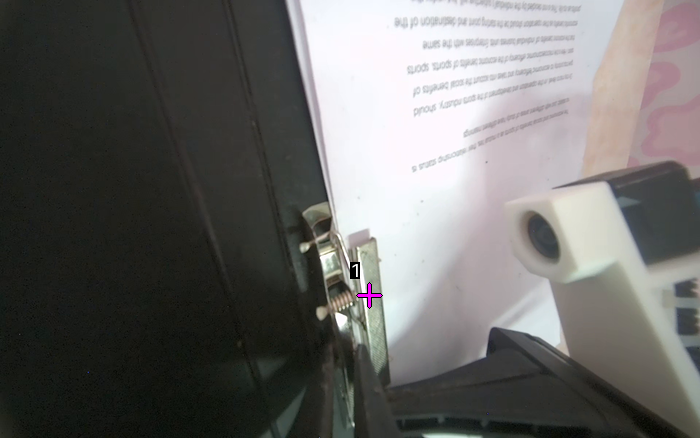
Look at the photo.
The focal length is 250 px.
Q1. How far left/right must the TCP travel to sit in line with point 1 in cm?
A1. Right: 1.1 cm.

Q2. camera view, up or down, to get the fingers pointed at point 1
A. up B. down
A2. A

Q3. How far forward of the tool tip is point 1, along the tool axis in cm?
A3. 0.6 cm.

